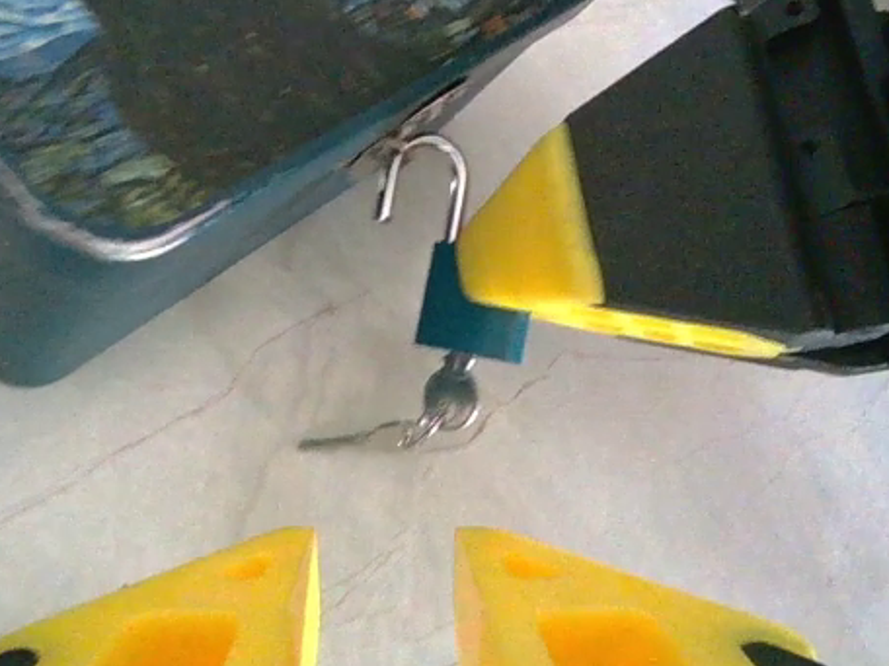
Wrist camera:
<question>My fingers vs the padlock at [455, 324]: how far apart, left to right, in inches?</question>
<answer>0.6 in right</answer>
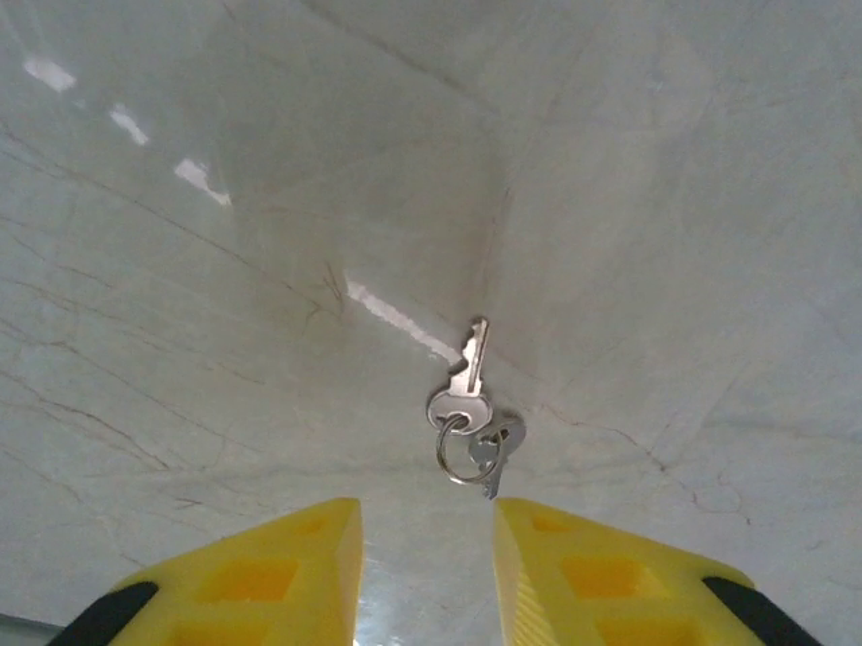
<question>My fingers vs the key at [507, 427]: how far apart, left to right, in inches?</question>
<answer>0.7 in right</answer>
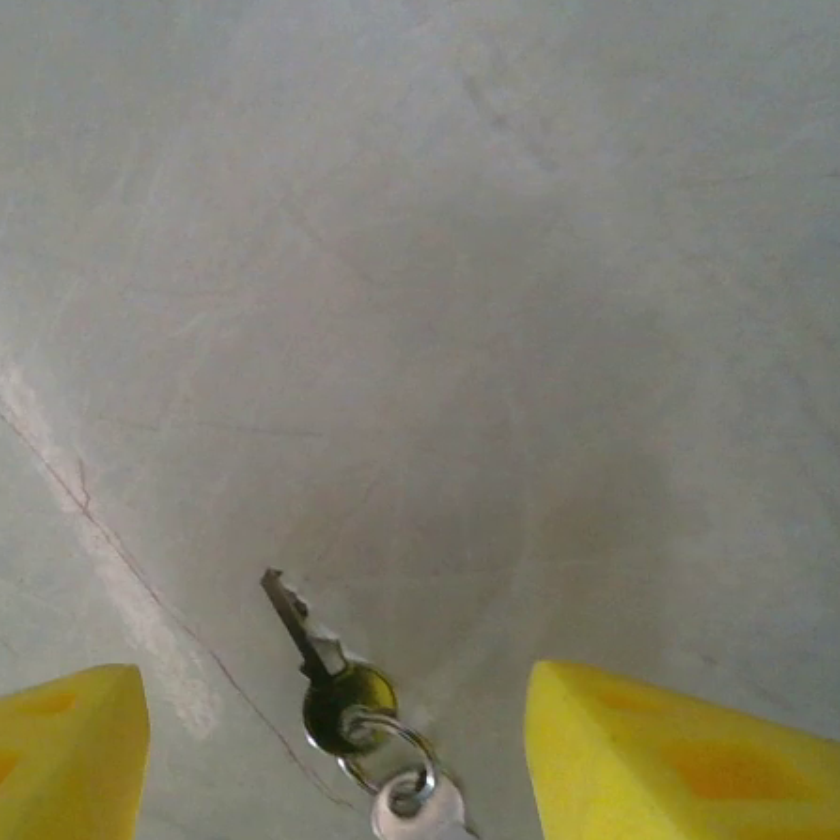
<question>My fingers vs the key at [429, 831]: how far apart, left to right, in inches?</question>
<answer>0.6 in right</answer>
